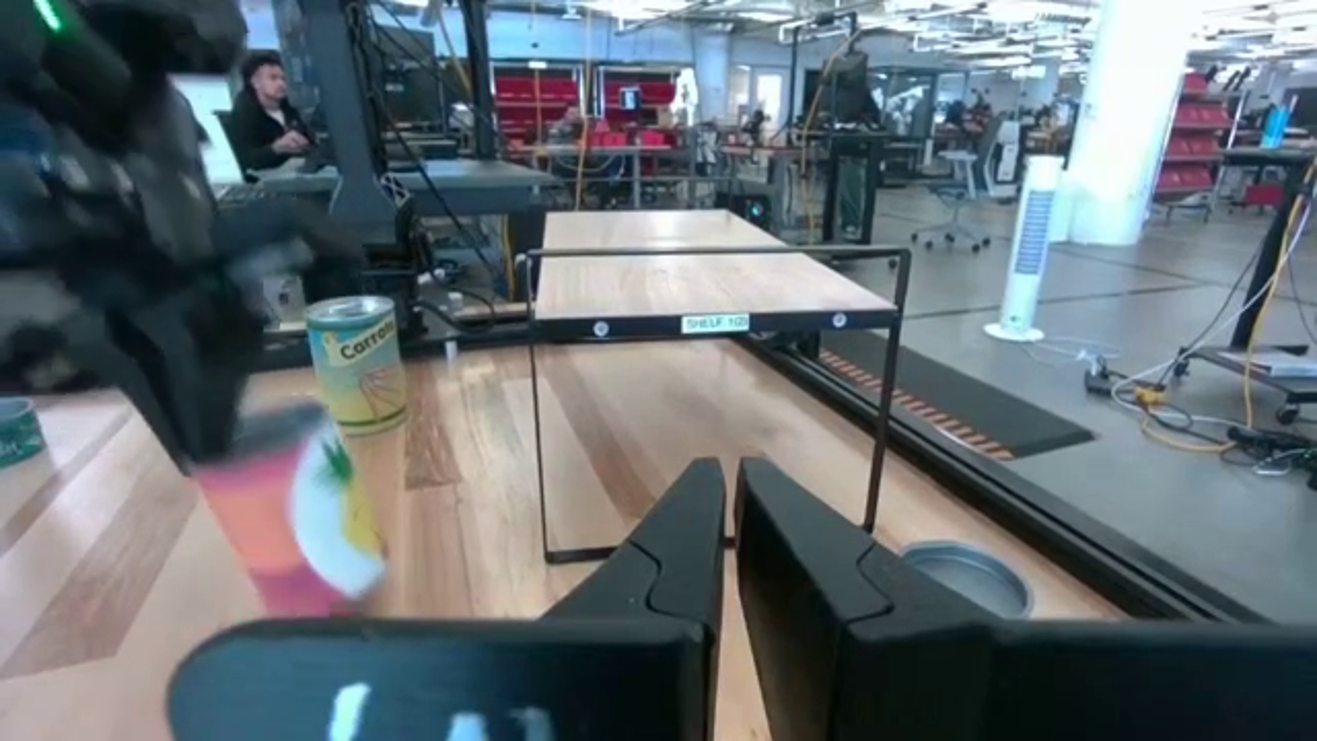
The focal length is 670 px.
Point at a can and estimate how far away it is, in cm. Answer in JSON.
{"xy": [350, 322], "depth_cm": 50.9}
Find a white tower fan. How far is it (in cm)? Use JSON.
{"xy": [1013, 328], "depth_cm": 320.8}
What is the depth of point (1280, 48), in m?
4.022
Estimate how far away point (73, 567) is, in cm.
38.3
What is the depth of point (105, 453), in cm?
51.1
